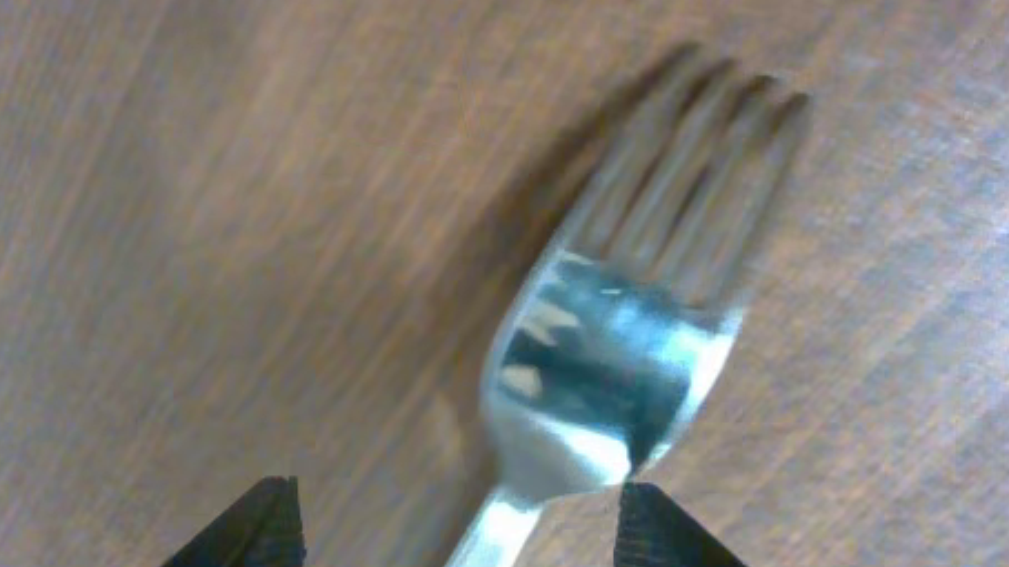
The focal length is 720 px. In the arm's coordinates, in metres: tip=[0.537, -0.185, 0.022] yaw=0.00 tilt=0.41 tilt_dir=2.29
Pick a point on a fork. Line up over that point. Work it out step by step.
Fork: pixel (614, 341)
Where the gripper would land: (491, 447)
Error right in the image: about 0.019 m
Error up in the image: about 0.019 m
Image right, in the arm's axes = (cos(yaw), sin(yaw)) = (cos(0.00), sin(0.00)) = (1.000, 0.000)
Image up, in the arm's axes = (-sin(yaw), cos(yaw)) = (0.000, 1.000)
Move = error right * image right + error up * image up = 0.019 * (1.000, 0.000) + 0.019 * (0.000, 1.000) = (0.019, 0.019) m
Target = tip + move = (0.537, -0.185) + (0.019, 0.019) = (0.556, -0.166) m
Length of the move = sqrt(0.019^2 + 0.019^2) = 0.027 m
Lined up before the move (within 0.02 m)? 0.027 >= 0.02, so no
